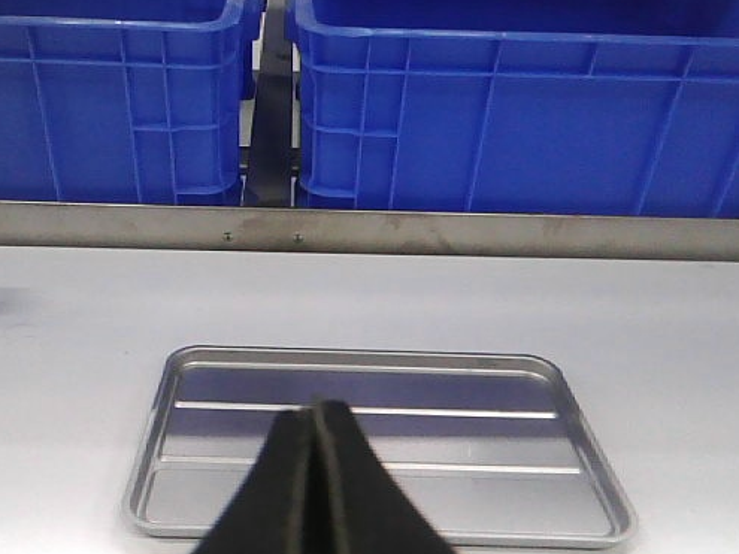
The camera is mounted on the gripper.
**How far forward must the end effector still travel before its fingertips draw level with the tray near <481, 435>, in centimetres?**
around 24.4 centimetres

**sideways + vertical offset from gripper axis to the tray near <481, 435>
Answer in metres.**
right: 0.094 metres, down: 0.158 metres

